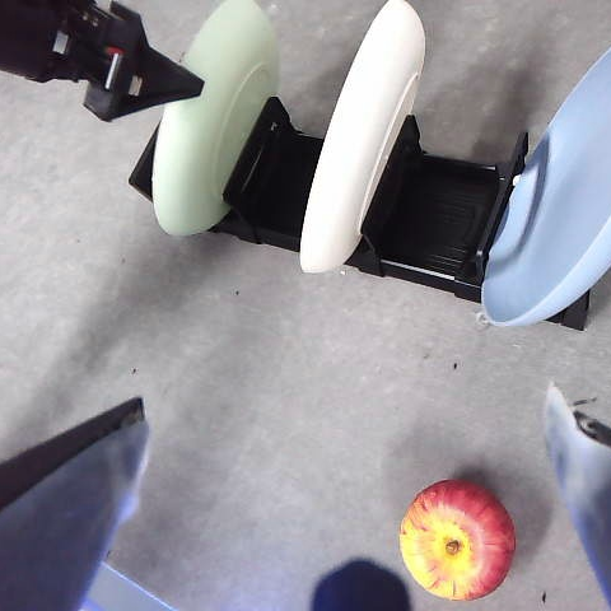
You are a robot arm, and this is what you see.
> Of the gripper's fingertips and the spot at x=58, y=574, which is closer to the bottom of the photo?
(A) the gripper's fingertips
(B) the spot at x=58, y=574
B
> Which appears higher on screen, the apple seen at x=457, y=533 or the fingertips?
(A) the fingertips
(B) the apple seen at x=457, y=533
A
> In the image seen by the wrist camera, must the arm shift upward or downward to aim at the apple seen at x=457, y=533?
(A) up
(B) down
B
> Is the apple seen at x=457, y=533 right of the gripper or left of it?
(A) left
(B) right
B
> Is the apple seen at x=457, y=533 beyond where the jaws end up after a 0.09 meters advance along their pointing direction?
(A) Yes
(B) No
A
